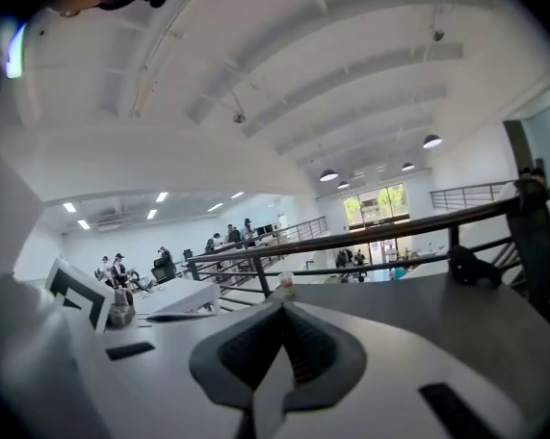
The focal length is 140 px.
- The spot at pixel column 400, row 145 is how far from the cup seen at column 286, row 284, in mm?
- Approximately 6972 mm.
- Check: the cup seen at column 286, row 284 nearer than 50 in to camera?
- yes
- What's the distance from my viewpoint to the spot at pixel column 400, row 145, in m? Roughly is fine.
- It's 4.44 m away.
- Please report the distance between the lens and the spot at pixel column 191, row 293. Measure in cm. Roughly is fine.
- Close to 123 cm.
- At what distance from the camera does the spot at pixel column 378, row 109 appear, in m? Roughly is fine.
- About 3.12 m from the camera.
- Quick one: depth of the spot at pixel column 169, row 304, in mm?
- Depth: 1003 mm.
